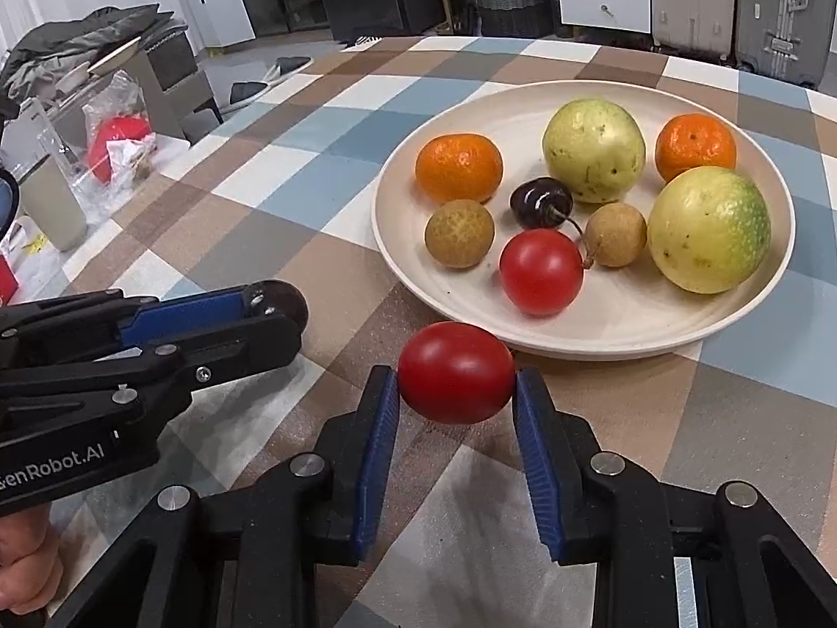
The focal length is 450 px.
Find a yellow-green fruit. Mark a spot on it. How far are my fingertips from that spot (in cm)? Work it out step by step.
Where the fingertips would meet: at (458, 393), depth ≈ 12.9 cm
Yellow-green fruit: at (459, 234), depth ≈ 20.0 cm
Ahead = object depth − fingertip depth = 20.0 − 12.9 = 7.1 cm
Right of the fingertips ≈ 0.1 cm
Down from the fingertips ≈ -5.2 cm
Distance = √(ahead² + right² + down²) = √(7.1² + 0.1² + (-5.2)²) = 8.8 cm
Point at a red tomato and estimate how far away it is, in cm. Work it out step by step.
Position in the image: (455, 373)
Opposite edges: (455, 323), (455, 423)
Span in pixels = 423 − 323 = 100 px
True span ≈ 3.0 cm
Depth = focal length × true span / span in pixels = 450 × 3.0 / 100 = 13.5 cm
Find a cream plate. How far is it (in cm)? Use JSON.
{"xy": [626, 313], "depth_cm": 18.5}
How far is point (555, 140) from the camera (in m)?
0.21
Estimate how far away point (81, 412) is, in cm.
8.1
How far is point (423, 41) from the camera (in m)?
0.51
